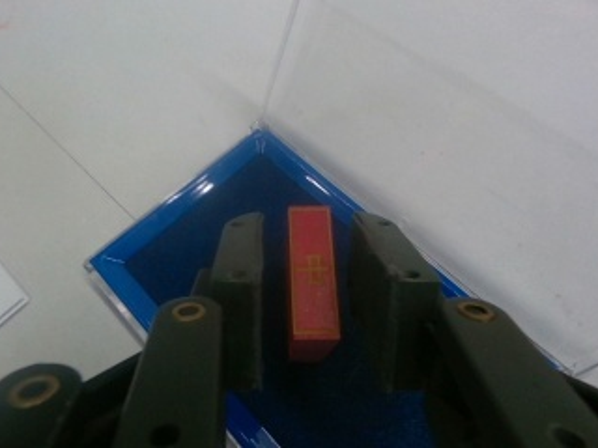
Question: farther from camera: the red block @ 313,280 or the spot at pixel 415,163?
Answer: The spot at pixel 415,163

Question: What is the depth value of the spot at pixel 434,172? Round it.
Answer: 0.18m

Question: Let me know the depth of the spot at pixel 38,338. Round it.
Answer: 0.14m

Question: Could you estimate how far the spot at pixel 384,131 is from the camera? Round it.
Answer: 0.19m

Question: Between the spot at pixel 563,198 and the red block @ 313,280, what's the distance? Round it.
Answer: 0.14m

